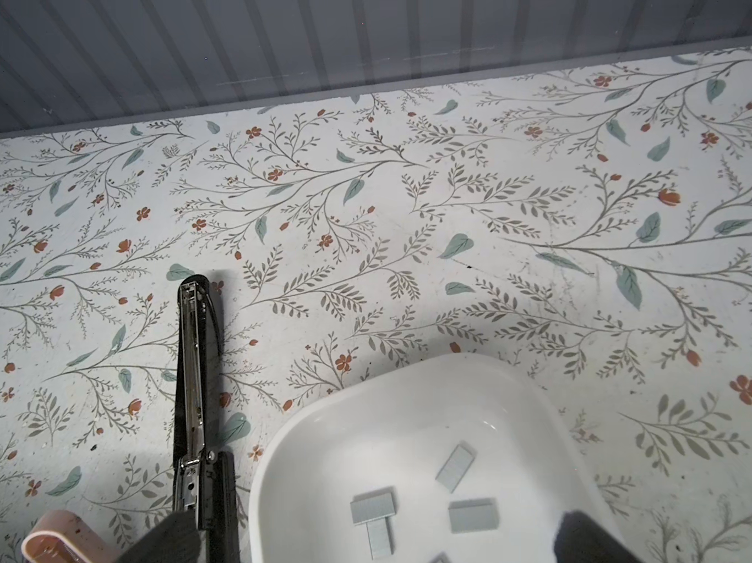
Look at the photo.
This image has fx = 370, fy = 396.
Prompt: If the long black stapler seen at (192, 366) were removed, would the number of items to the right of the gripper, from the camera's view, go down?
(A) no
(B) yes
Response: (A) no

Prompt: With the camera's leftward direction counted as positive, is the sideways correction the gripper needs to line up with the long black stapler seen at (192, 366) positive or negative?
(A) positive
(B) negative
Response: (A) positive

